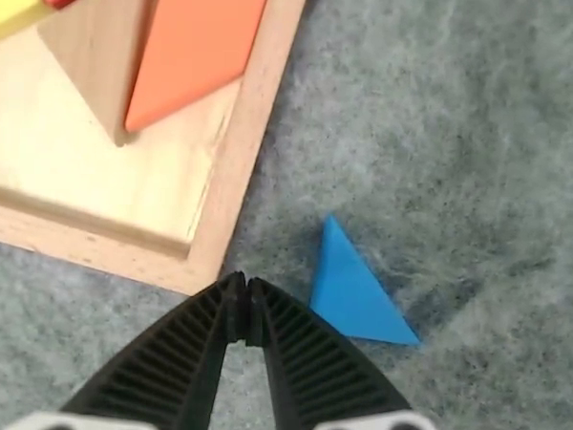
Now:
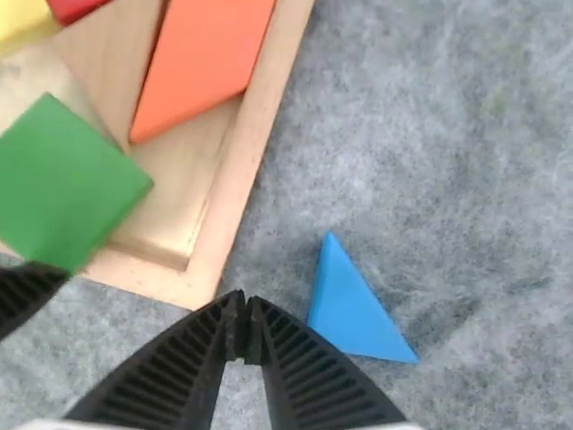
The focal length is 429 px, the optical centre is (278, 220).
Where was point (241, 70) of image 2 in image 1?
[238, 53]
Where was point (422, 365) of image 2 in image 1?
[424, 346]
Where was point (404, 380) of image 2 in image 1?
[405, 362]
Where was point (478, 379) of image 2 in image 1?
[479, 359]
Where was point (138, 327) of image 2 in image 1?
[142, 312]
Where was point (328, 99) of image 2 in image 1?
[329, 82]
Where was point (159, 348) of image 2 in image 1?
[159, 333]
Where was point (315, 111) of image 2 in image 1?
[315, 94]
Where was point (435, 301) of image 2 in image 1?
[436, 284]
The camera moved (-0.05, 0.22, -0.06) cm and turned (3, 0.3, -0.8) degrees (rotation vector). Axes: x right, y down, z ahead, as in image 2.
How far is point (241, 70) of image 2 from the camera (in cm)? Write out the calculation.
Match in image 1: (238, 53)
Lens distortion: small
Without the rotation = (238, 53) rotated by (-3, -0.3, 0.8) degrees = (239, 78)
Parallax in y = 78 − 70 = 8 px, too small to triangulate
Estimated depth ≈ 11.2 cm
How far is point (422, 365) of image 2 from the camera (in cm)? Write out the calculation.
Match in image 1: (424, 346)
Lens distortion: small
Without the rotation = (424, 346) rotated by (-3, -0.3, 0.8) degrees = (422, 373)
Parallax in y = 373 − 365 = 8 px, too small to triangulate
Estimated depth ≈ 13.6 cm
